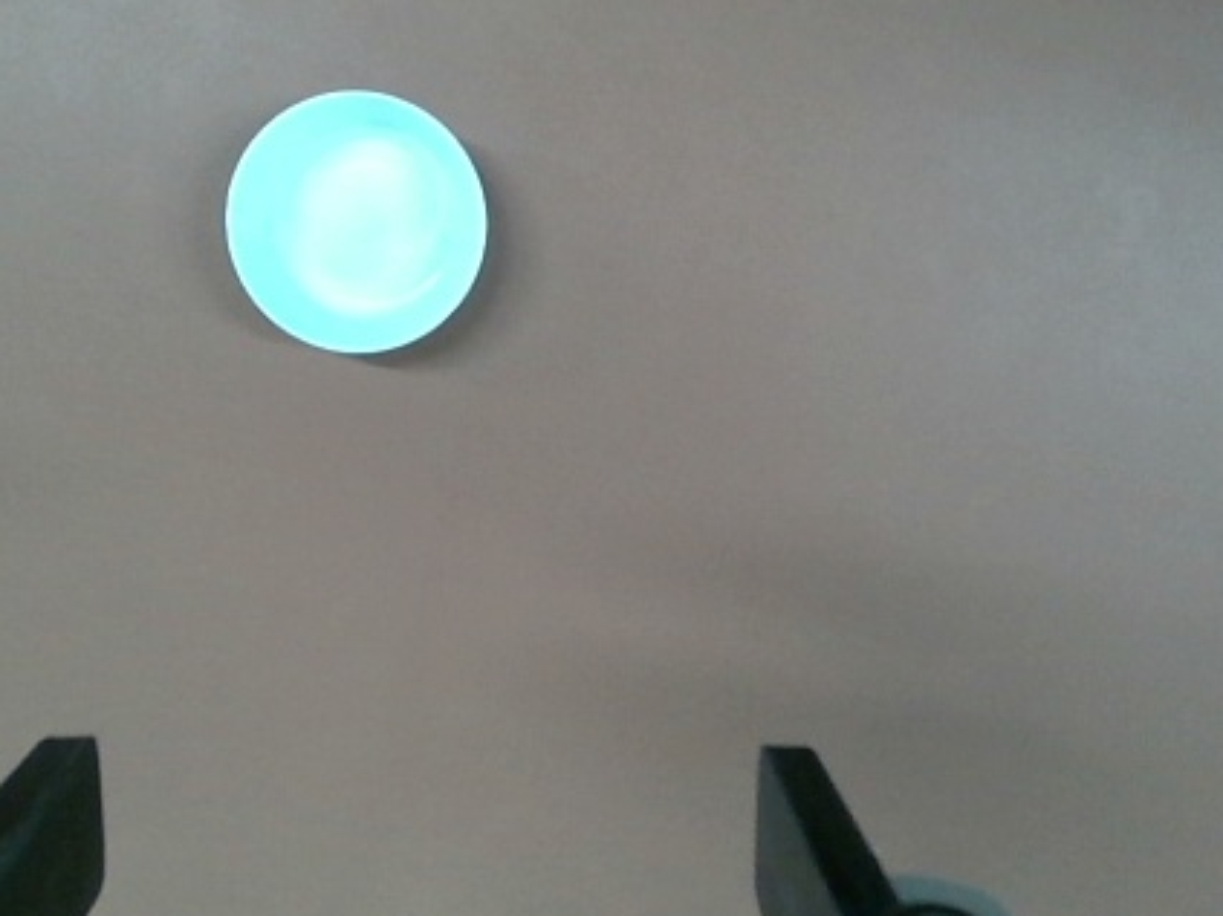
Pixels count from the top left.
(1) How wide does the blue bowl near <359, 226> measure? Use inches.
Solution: 4.8 in
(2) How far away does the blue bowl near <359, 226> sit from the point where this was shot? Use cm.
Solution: 55.5 cm
